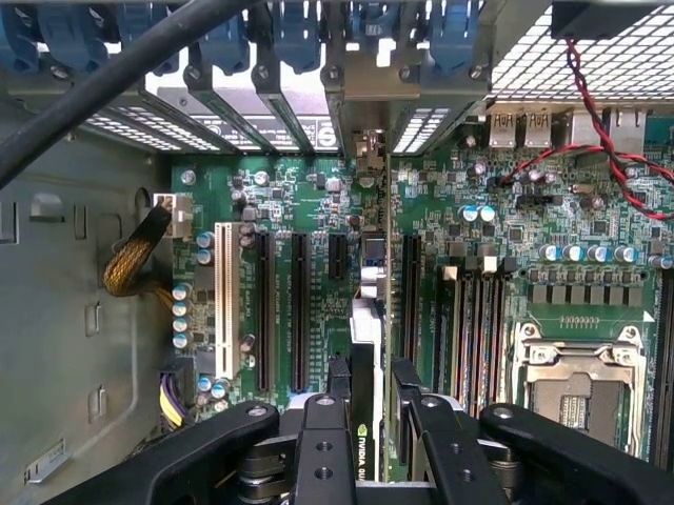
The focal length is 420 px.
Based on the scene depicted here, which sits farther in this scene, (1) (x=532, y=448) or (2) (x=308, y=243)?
(2) (x=308, y=243)

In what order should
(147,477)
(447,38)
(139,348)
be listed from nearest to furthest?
(147,477)
(447,38)
(139,348)

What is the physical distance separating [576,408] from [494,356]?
0.056 m

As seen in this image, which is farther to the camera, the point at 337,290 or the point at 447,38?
the point at 337,290

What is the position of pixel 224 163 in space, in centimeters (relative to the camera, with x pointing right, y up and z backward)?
(-6.2, 5.2, -23.0)

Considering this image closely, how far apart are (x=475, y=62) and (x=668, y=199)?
17.8 cm

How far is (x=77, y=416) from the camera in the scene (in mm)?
169

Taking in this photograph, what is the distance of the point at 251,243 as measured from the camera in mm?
229

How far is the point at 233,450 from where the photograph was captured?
0.308ft

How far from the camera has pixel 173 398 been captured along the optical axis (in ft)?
0.682

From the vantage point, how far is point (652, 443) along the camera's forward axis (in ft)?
0.764

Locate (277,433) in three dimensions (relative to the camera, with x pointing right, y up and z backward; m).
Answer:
(-0.014, -0.044, -0.101)

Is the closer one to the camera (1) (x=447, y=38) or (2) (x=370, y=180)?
(1) (x=447, y=38)

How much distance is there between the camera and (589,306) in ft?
0.748

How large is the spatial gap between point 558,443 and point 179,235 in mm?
191

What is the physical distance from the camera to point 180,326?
23.2 cm

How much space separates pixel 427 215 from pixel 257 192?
95 millimetres

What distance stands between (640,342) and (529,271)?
0.244ft

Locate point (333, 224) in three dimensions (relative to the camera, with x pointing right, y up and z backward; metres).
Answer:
(-0.002, 0.018, -0.230)

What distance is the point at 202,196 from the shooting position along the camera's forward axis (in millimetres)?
231

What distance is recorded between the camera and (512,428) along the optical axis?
0.096m

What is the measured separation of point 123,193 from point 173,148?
0.109ft

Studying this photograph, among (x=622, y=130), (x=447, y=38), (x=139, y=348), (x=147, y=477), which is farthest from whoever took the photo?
(x=139, y=348)
